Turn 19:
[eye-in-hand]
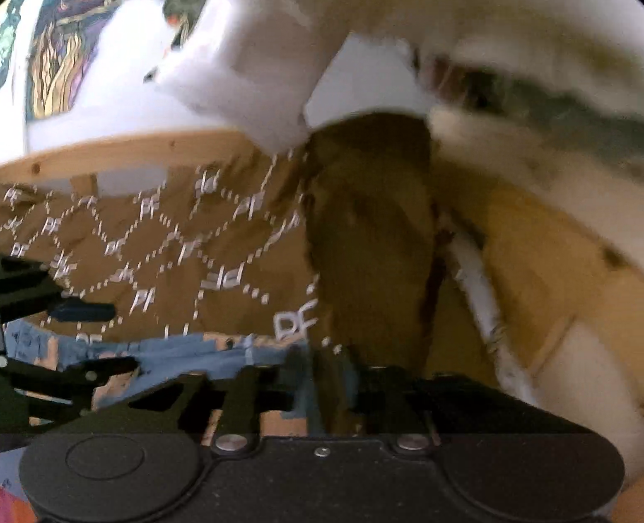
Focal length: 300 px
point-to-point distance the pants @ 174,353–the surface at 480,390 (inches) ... 8
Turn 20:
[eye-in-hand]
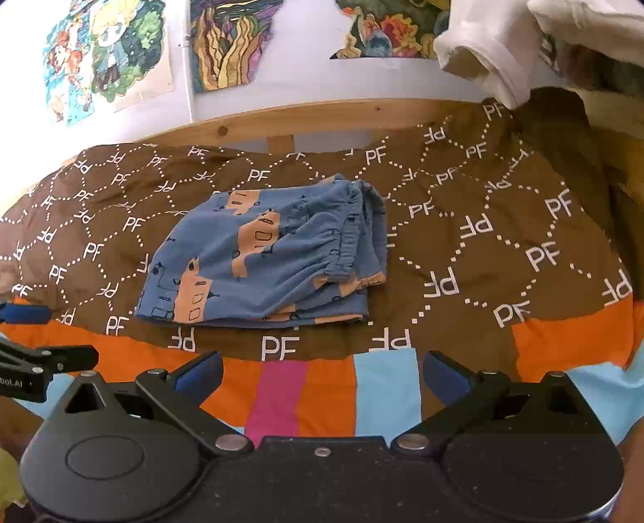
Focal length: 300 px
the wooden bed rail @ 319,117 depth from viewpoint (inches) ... 20
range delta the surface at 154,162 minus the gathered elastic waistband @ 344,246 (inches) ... 8
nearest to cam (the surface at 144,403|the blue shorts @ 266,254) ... surface at 144,403
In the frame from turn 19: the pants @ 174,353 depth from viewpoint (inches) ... 8
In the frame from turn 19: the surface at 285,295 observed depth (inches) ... 8
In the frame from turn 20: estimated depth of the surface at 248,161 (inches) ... 20
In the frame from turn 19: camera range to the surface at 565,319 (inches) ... 7
